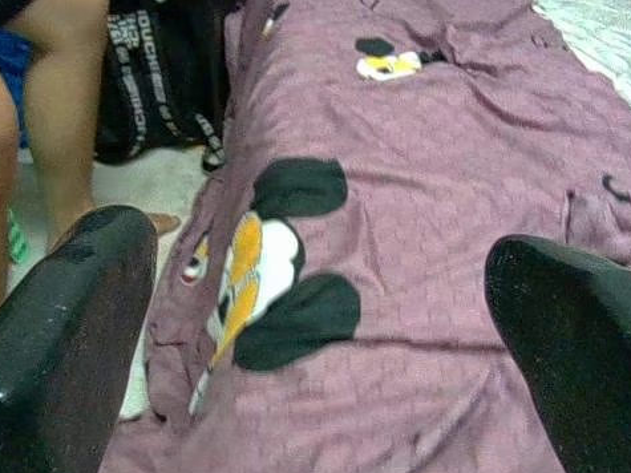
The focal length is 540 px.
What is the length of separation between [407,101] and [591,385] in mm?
582

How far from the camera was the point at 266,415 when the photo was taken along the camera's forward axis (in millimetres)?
329

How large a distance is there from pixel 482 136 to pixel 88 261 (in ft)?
1.835

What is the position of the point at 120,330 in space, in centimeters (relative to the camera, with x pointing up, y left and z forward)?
(-1.4, 3.0, 8.2)

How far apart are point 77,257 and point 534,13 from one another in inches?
36.83

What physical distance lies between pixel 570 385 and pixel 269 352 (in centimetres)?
30.5

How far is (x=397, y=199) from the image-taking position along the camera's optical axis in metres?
0.487

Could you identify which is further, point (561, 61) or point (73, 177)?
point (73, 177)

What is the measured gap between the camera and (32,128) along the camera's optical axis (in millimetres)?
817

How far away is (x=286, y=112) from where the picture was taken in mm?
616

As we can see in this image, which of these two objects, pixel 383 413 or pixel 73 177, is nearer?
pixel 383 413

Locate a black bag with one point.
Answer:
[149, 72]

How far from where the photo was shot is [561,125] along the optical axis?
57.8 cm

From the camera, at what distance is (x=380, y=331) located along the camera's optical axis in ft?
1.191

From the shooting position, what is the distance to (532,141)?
0.561 m

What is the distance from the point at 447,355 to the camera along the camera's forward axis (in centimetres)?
35.3

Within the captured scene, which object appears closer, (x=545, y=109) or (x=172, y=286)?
(x=545, y=109)

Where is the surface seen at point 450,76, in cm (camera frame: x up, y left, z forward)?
(19.5, -16.4, 65.5)
